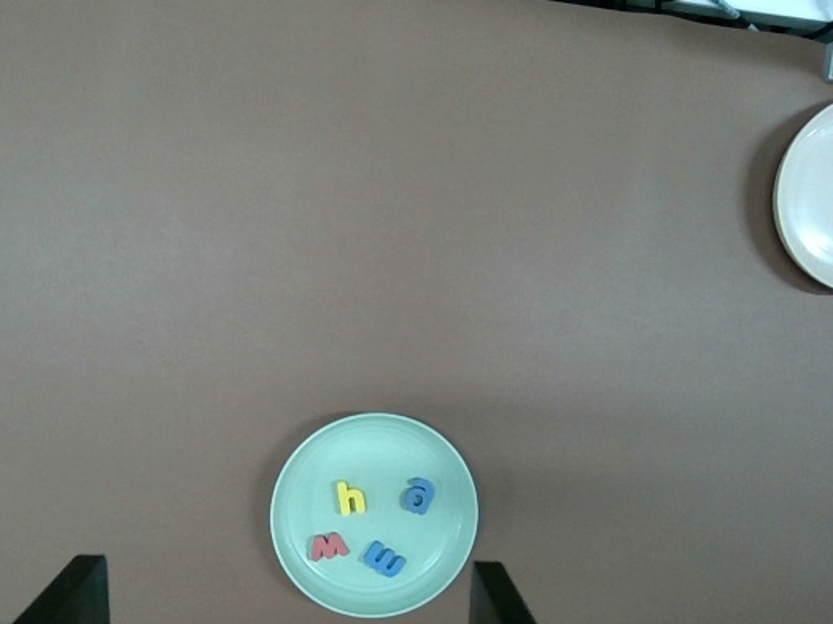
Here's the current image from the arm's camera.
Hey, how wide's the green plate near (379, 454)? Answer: 19.9 cm
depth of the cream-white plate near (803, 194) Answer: 62.4 cm
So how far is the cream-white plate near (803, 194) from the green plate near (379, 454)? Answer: 50.9 cm
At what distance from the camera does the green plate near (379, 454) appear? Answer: 60.6 cm
